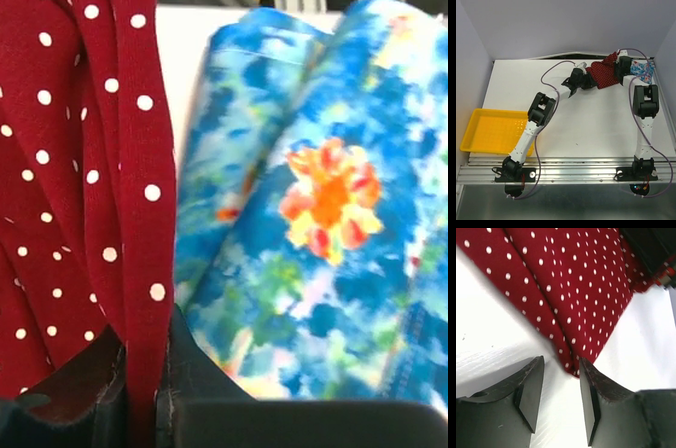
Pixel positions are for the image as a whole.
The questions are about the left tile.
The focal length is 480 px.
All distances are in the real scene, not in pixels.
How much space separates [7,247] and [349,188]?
0.130 meters

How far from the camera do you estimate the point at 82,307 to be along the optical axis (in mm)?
165

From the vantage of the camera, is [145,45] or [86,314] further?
[86,314]

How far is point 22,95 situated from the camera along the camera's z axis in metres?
0.137

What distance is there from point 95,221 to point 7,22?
0.065 metres

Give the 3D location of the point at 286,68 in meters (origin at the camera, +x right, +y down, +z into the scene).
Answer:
(0.027, -0.069, 0.221)

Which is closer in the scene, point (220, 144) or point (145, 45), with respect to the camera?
point (145, 45)

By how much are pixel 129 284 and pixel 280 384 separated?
0.260ft

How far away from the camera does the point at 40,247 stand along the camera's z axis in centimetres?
17.3

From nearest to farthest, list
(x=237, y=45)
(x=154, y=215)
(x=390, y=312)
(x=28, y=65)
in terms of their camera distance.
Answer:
(x=154, y=215) < (x=28, y=65) < (x=390, y=312) < (x=237, y=45)

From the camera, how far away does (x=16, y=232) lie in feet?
0.578

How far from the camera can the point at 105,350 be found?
100 millimetres

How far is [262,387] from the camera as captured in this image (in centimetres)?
15.5

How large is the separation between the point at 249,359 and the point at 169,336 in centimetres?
5.4

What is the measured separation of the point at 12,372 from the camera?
161 millimetres

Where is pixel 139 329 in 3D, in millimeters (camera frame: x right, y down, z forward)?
(-17, 22, 96)

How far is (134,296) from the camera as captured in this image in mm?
99
